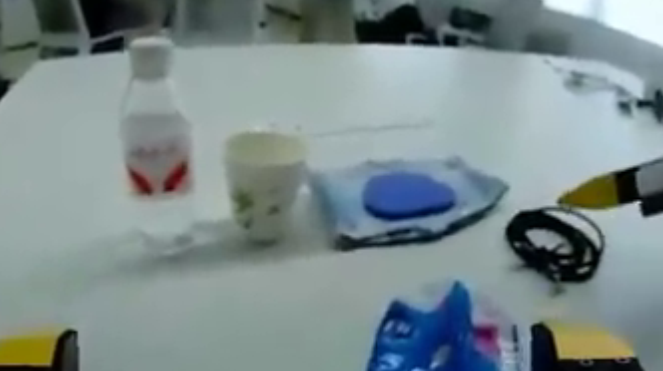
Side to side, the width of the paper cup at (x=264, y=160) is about 0.060 m.
